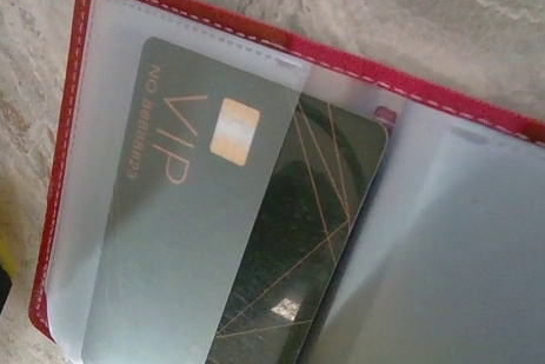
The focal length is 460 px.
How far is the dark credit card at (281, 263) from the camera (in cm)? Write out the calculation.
True size ~ 1.9 cm
Edges: (245, 250), (329, 280)
Apparent size = sqrt((329 - 245)**2 + (280 - 250)**2) = 89 px
Distance from the camera = focal length * true size / apparent size = 460 * 1.9 / 89 = 9.8 cm
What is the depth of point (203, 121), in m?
0.098
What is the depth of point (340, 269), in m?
0.089
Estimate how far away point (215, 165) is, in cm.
9.9
